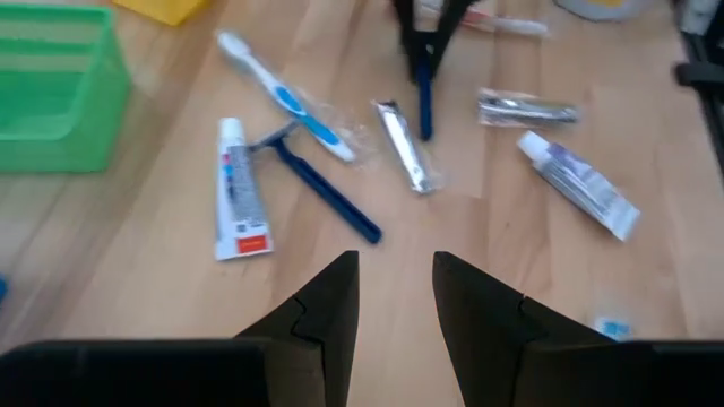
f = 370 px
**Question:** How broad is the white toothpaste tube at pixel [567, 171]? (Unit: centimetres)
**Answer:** A grasp on the white toothpaste tube at pixel [567, 171] requires a jaw opening of about 2.7 centimetres.

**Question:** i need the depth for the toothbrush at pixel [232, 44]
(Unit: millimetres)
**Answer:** The z-distance from the camera to the toothbrush at pixel [232, 44] is 301 millimetres.

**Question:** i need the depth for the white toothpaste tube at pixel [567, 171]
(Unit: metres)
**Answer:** The white toothpaste tube at pixel [567, 171] has a depth from the camera of 0.269 metres.

